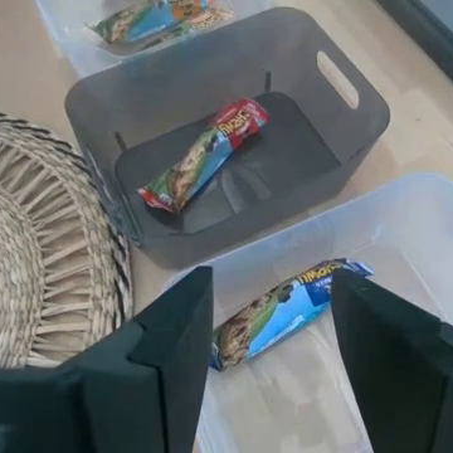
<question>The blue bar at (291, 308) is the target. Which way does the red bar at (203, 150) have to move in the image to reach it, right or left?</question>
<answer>right</answer>
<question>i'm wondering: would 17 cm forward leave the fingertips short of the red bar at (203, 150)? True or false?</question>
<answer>true</answer>
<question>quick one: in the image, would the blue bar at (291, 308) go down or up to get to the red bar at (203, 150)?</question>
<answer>up</answer>
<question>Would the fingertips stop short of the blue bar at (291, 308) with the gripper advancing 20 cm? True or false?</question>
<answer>false</answer>
